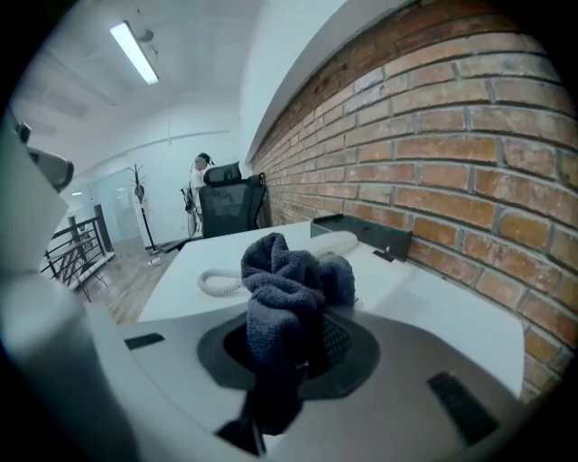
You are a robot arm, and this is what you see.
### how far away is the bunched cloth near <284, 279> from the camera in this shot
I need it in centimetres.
8.2 centimetres.

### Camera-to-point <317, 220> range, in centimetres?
41.4 centimetres.

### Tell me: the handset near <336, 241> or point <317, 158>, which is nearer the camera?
The handset near <336, 241>.

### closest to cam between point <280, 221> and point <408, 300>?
Point <408, 300>.

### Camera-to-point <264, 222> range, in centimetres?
193.5 centimetres.

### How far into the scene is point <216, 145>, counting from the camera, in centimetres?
222.6 centimetres.

